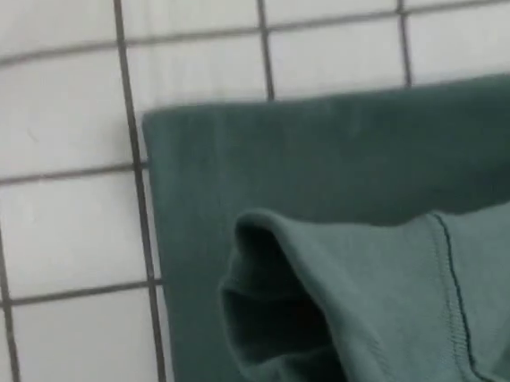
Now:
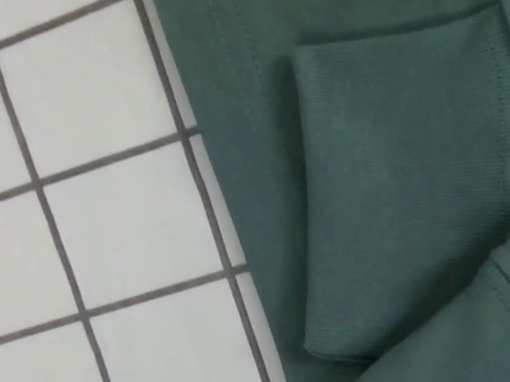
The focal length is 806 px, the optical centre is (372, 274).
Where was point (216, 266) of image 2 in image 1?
out of view
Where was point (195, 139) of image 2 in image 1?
out of view
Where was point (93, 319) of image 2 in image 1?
out of view
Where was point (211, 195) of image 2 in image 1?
out of view
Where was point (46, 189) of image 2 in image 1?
out of view
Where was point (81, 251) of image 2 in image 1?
out of view
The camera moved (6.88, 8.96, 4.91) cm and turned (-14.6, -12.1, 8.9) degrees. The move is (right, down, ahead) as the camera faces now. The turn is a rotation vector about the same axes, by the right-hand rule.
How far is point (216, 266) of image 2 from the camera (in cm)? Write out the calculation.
Match in image 1: out of view, so can't triangulate
Depth by eye ~ 23.1 cm
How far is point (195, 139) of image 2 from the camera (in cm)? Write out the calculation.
Match in image 1: out of view, so can't triangulate
Depth by eye ~ 22.8 cm
